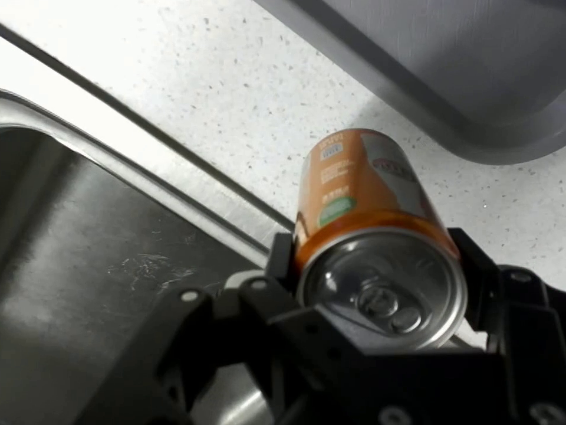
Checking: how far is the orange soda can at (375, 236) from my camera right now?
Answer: Maybe 134 millimeters.
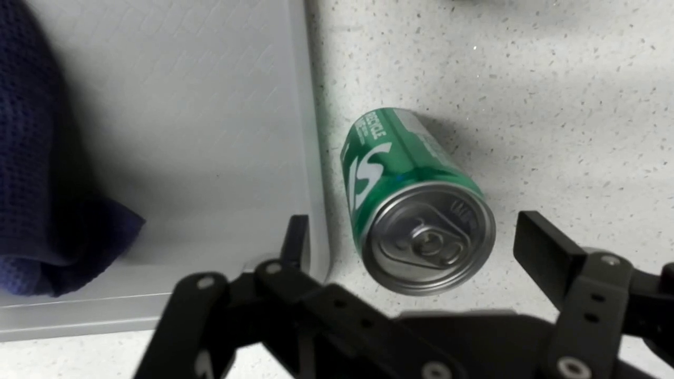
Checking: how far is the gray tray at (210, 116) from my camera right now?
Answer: Maybe 228 millimeters.
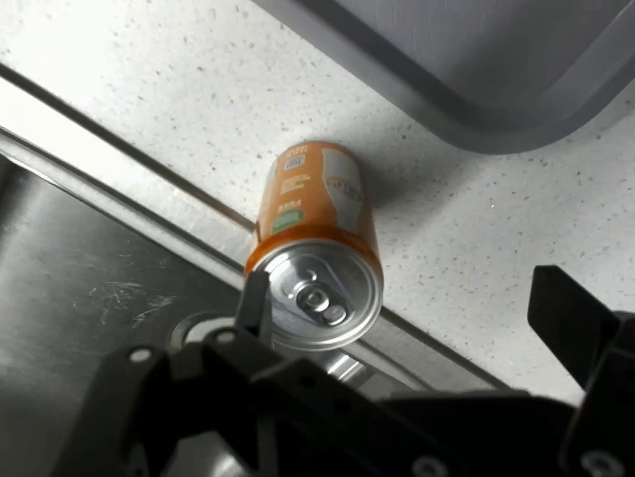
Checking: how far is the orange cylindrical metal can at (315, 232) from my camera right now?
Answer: Maybe 179 millimeters.
